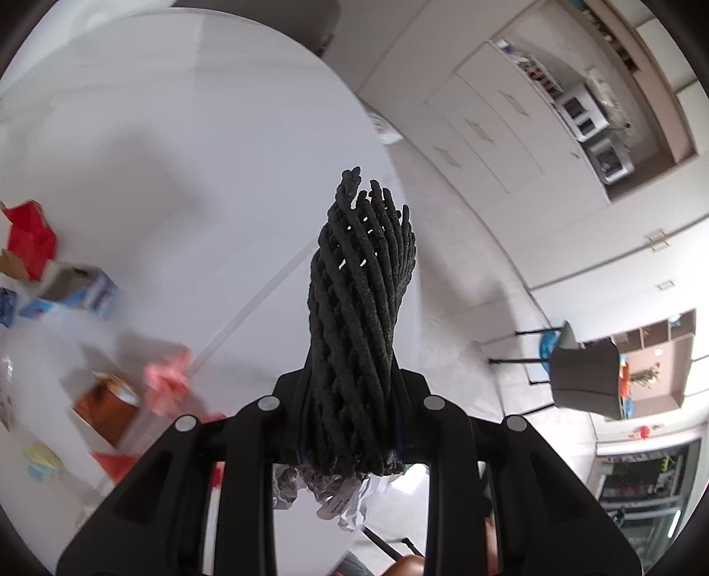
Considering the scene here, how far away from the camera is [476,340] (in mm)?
1400

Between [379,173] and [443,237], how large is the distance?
49.87 inches

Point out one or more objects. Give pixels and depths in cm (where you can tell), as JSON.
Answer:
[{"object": "orange box", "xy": [107, 403]}, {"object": "white oval table", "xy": [177, 133], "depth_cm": 22.7}, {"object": "pink wad", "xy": [171, 381], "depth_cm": 16.7}, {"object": "blue-white box", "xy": [75, 288]}]

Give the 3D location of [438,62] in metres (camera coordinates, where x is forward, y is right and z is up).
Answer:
(1.100, 0.507, 1.301)

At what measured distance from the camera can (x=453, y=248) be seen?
1.514 metres

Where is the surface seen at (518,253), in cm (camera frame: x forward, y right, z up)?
(170.3, 122.4, 25.6)

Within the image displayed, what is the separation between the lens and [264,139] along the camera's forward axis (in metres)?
0.277

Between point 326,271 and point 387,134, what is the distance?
66.45 inches

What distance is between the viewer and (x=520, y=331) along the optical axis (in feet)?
5.494

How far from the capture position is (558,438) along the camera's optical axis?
1754 millimetres

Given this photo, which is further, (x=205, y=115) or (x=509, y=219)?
(x=509, y=219)

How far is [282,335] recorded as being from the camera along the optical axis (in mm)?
231

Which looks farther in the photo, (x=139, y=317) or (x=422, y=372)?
(x=422, y=372)

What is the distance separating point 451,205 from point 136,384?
5.943 feet

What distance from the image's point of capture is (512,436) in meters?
0.057

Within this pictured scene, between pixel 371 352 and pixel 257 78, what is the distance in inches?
16.67

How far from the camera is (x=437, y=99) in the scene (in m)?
1.290
